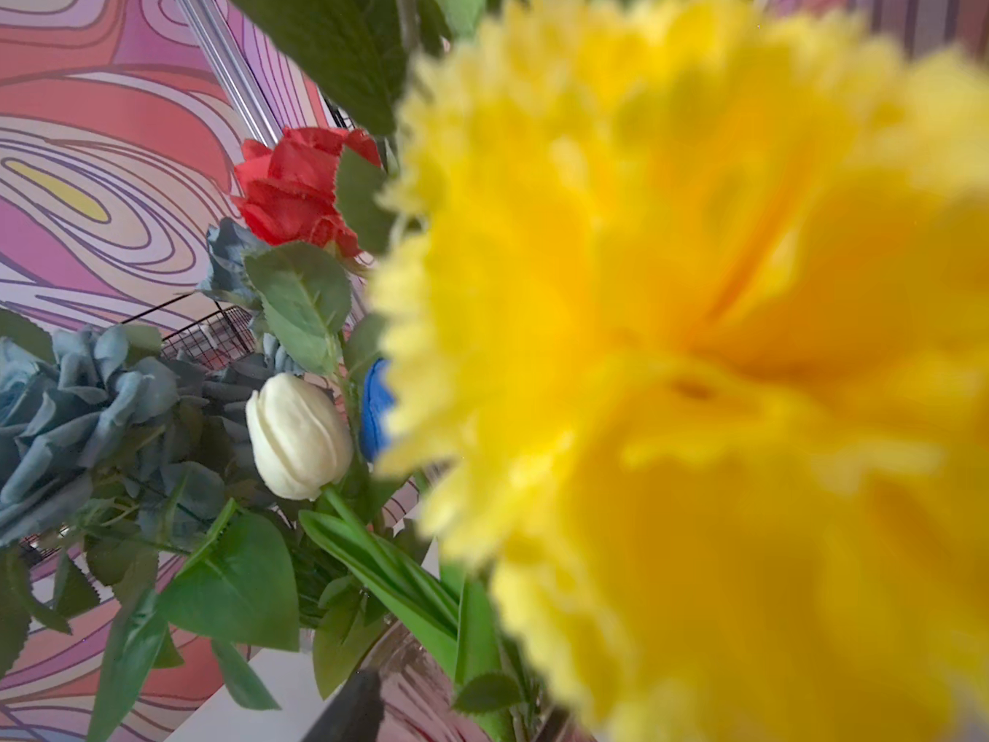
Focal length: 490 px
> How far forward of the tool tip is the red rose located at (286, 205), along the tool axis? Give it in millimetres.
~165 mm
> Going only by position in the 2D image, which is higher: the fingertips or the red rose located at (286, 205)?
the red rose located at (286, 205)
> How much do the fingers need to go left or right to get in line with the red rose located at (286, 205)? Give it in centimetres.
left: 9.8 cm
